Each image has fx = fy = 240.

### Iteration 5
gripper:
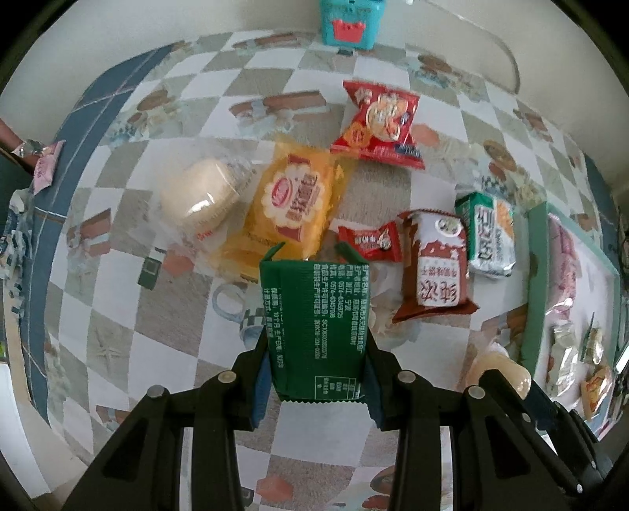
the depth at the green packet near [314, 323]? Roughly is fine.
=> approximately 9 centimetres
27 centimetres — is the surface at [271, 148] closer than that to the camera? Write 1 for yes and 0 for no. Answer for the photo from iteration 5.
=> 1

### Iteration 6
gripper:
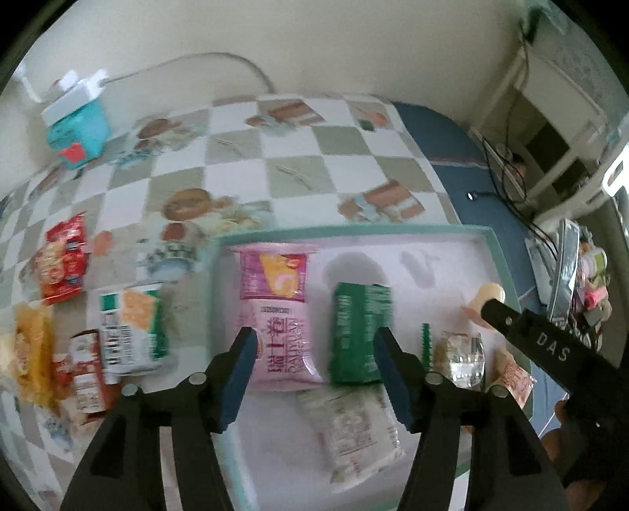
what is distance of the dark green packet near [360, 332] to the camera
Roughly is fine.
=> approximately 16 centimetres
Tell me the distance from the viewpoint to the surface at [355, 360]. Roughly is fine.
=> approximately 15 centimetres
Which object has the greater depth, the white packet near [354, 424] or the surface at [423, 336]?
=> the surface at [423, 336]
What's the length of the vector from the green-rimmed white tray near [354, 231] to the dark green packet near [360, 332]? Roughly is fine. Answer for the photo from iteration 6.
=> approximately 8 centimetres
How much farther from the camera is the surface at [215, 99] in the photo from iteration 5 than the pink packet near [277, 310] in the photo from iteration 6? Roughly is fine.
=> 5 centimetres
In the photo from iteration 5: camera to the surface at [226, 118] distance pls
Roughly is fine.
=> approximately 19 centimetres
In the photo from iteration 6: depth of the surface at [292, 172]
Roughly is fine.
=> approximately 24 centimetres
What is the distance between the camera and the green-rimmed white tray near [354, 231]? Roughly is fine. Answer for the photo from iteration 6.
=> approximately 20 centimetres
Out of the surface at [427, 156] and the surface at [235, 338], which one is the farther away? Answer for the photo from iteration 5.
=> the surface at [427, 156]
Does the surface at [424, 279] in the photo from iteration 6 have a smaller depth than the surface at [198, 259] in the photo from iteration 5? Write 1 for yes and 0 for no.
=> 0
